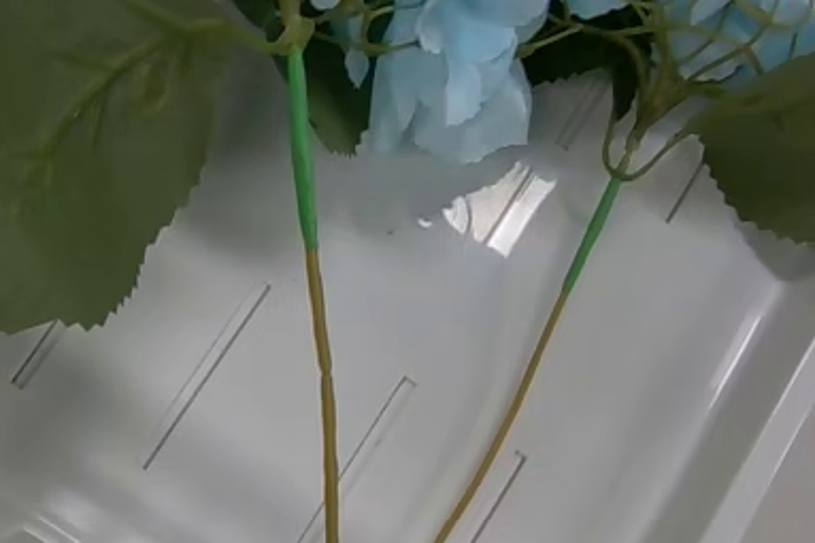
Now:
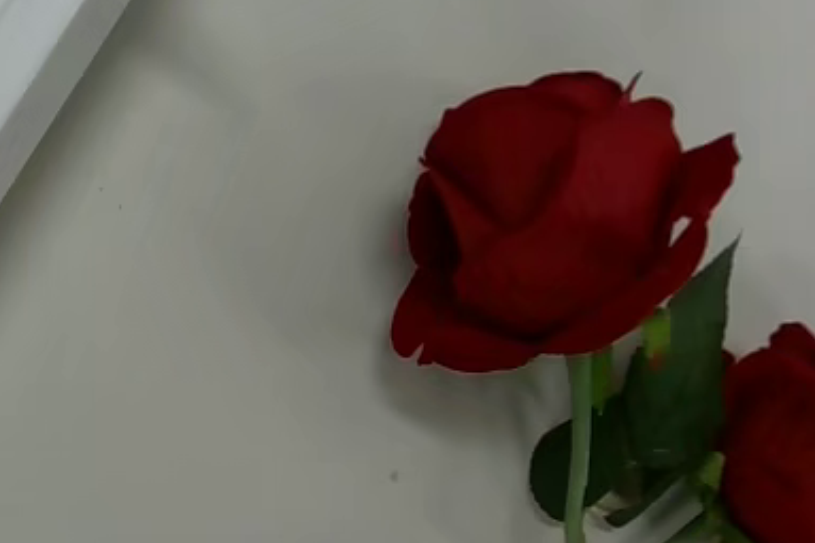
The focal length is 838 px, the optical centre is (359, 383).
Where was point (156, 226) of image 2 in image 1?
out of view
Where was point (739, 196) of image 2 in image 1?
out of view
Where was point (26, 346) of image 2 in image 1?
[747, 532]
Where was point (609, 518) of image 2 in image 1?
out of view
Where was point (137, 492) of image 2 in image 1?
out of view
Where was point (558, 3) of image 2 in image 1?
out of view
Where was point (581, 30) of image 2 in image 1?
out of view
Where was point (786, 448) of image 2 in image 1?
out of view
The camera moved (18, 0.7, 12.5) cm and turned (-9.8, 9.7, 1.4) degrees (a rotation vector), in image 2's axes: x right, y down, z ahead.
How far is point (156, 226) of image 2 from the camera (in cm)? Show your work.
Same point in image 1: out of view, so can't triangulate
Estimated depth ≈ 22.5 cm
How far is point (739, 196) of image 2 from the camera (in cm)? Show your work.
Same point in image 1: out of view, so can't triangulate
Estimated depth ≈ 28.3 cm
